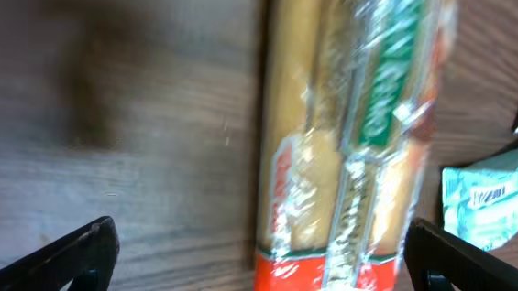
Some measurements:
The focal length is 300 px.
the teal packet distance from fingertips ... 0.209 m
